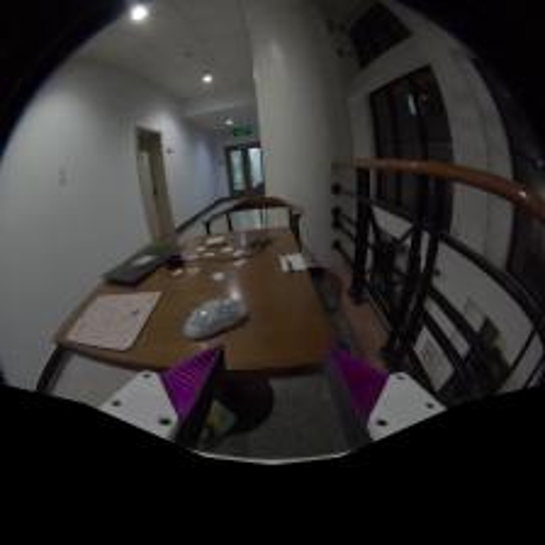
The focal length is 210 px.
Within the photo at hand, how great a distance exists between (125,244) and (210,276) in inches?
97.04

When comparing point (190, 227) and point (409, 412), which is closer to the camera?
point (409, 412)

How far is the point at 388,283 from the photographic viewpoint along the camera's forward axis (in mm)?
913

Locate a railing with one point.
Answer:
(439, 244)

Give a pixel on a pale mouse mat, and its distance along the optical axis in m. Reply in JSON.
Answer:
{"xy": [113, 319], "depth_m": 0.392}

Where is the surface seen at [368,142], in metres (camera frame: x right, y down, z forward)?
(2.765, -3.741, 4.847)

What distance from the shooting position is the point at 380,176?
473.4 centimetres

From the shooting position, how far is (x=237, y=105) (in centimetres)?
356.4

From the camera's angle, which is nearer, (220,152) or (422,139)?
(422,139)

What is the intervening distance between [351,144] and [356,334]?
5.125 ft

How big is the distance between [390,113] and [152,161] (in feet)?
19.178

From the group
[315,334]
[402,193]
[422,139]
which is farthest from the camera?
[402,193]

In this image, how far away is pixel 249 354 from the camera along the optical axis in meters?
0.315

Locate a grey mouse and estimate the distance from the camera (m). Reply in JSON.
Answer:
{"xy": [215, 315], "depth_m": 0.373}

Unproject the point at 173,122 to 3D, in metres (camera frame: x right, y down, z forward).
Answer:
(-2.047, -3.080, 3.210)

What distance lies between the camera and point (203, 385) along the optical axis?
9.6 cm

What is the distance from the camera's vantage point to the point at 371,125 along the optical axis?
4590 millimetres

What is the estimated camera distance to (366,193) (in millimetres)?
1056

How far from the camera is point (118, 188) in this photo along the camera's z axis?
1996mm

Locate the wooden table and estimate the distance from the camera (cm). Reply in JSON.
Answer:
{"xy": [273, 322], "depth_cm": 38.0}

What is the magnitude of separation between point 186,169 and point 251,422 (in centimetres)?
491.7
